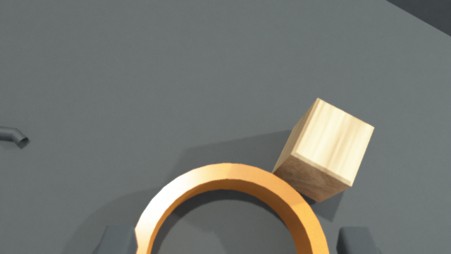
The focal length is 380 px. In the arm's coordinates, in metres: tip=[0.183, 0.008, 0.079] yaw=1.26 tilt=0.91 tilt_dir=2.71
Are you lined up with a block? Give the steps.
Block: at (323, 152)
Spot straight below the gripper: (213, 251)
Error right in the image: about 0.046 m
Error up in the image: about 0.041 m
Image right, in the arm's axes = (cos(yaw), sin(yaw)) = (cos(1.26), sin(1.26)) = (0.306, 0.952)
Image up, in the arm's axes = (-sin(yaw), cos(yaw)) = (-0.952, 0.306)
Move = error right * image right + error up * image up = 0.046 * (0.306, 0.952) + 0.041 * (-0.952, 0.306) = (-0.025, 0.056) m
New position = tip + move = (0.183, 0.008) + (-0.025, 0.056) = (0.158, 0.064) m
Length of the move = sqrt((-0.025)^2 + 0.056^2) = 0.061 m
Lined up (within 0.02 m)? 0.061 >= 0.02, so no
